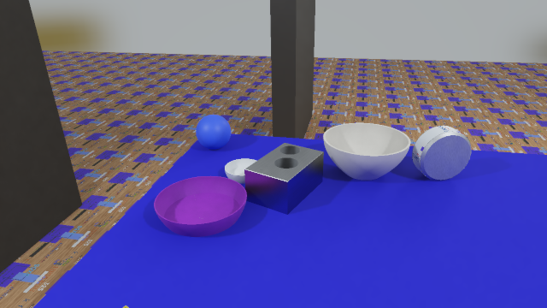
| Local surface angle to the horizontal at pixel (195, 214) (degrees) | 0° |
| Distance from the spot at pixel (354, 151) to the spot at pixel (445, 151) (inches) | 6.0 inches |
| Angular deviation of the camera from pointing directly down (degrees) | 65° |
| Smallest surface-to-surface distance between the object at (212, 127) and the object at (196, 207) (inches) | 5.3 inches |
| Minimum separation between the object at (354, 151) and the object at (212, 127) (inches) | 7.4 inches |
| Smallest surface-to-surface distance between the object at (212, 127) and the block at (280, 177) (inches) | 5.3 inches |
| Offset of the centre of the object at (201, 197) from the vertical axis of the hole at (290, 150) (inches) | 6.3 inches |
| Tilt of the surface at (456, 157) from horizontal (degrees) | 90° |
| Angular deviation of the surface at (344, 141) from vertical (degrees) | 30° |
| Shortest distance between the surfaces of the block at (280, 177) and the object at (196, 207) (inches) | 0.2 inches |
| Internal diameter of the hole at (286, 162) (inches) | 1.4 inches |
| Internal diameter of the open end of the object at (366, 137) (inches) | 5.2 inches |
